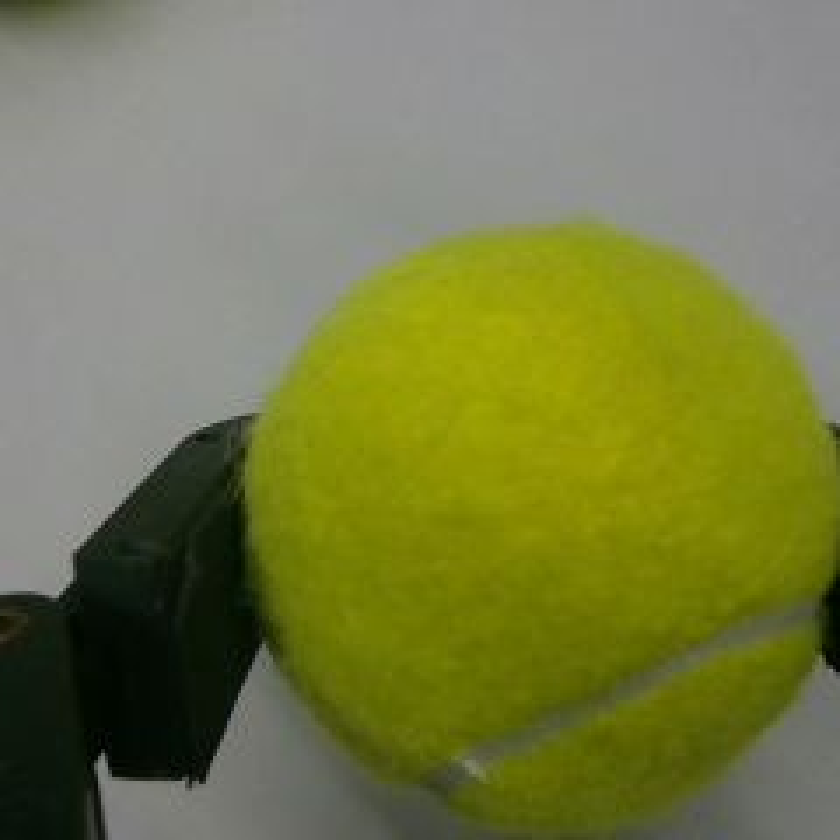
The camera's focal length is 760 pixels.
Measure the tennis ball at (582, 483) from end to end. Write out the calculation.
Real size ≈ 6.3 cm
Edges: (332, 735), (755, 311)
Apparent size = √((755 - 332)² + (735 - 311)²) = 599 px
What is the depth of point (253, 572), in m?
0.082
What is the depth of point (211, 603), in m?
0.076
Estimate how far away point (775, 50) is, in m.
0.192
